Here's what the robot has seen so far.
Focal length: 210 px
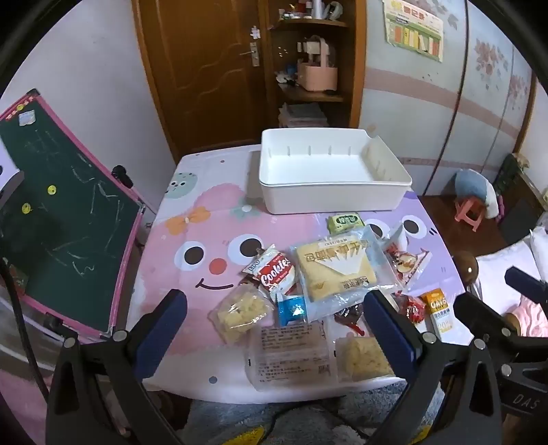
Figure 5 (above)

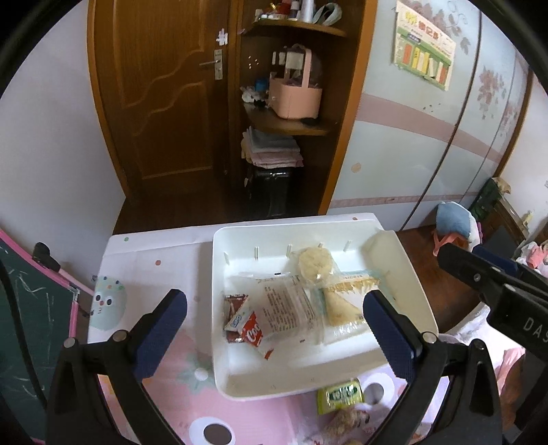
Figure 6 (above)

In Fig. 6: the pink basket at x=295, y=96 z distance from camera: 70.1 cm.
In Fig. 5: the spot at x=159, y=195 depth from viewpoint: 139.0 cm.
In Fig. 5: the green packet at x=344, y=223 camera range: 38.7 cm.
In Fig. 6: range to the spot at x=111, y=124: 91.6 cm.
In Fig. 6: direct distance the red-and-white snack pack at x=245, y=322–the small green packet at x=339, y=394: 17.9 cm.
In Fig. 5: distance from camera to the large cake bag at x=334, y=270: 29.2 cm.
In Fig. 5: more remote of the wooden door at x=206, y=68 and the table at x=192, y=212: The wooden door.
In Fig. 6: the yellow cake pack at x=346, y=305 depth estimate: 31.1 cm.
